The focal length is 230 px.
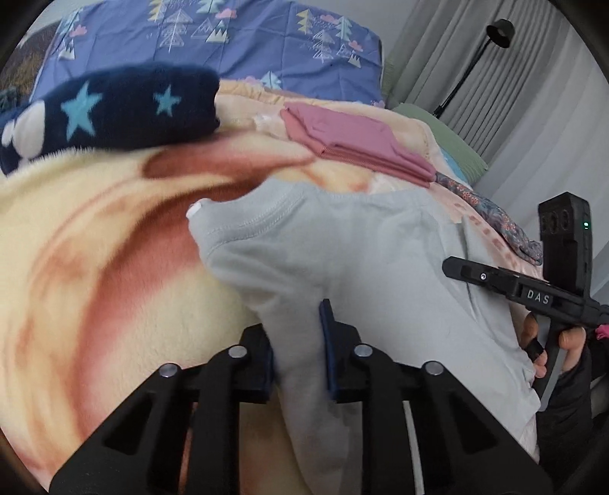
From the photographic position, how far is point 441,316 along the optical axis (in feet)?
0.440

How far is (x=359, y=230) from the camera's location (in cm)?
15.9

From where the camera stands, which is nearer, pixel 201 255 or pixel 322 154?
pixel 201 255

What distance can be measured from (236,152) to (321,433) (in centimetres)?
21.7

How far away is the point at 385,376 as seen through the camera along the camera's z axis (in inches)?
2.48

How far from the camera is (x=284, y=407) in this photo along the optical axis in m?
0.080

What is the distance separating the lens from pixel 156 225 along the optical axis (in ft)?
0.401

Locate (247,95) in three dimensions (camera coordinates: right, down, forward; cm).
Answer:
(-10.9, -30.7, 39.1)

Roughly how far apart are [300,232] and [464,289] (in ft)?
0.469

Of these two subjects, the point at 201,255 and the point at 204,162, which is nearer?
the point at 201,255

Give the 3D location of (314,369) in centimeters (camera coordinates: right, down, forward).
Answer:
(0.5, 4.9, 8.6)

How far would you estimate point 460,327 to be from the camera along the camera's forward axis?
5.10 inches

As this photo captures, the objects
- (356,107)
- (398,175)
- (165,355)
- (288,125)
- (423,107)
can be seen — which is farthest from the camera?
(423,107)

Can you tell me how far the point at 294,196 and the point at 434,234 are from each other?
12.9 centimetres

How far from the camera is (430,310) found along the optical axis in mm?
135

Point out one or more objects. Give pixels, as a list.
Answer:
- cream fleece blanket [95,267]

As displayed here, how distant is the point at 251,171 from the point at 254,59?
0.759 meters

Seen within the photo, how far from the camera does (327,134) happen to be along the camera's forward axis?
0.265 m
